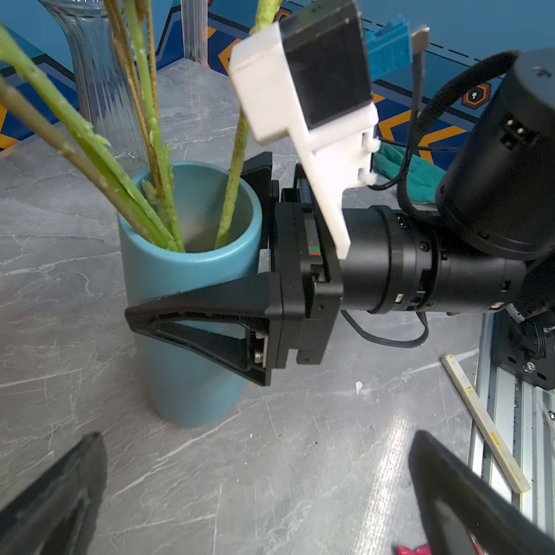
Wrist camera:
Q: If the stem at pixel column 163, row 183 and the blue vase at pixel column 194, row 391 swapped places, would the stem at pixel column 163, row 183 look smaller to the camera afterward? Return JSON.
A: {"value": "yes"}
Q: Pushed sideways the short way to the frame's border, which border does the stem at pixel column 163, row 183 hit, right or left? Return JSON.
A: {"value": "left"}
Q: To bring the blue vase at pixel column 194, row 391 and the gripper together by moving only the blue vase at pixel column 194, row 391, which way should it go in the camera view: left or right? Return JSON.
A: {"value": "right"}
